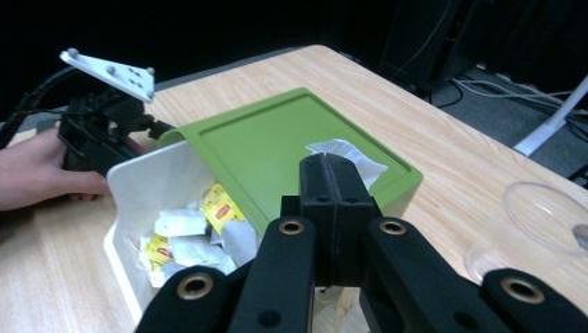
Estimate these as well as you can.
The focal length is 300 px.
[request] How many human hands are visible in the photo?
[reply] One
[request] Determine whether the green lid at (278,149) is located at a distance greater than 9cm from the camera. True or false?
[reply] true
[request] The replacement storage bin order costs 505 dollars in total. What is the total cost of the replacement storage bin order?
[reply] 505 dollars
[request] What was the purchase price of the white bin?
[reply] The photo cannot show that.
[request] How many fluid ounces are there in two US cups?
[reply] There are 16 US fluid ounces in two US cups.
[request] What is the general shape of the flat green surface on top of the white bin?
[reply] Rectangular with rounded corners
